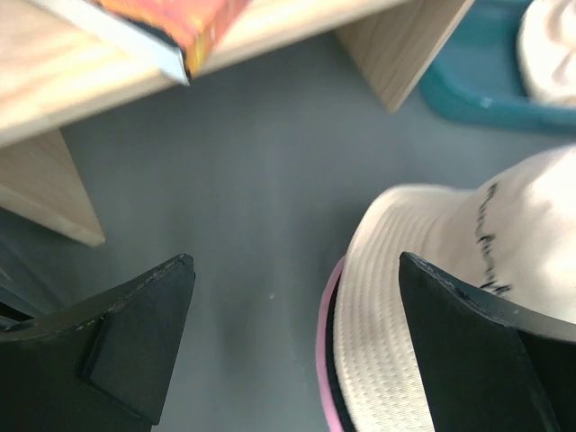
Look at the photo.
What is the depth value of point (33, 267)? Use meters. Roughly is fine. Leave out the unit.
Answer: 0.36
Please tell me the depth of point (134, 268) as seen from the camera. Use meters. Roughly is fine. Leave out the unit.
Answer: 0.37
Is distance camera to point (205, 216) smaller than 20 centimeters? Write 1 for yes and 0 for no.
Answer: 0
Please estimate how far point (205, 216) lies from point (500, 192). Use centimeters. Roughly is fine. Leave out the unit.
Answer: 29
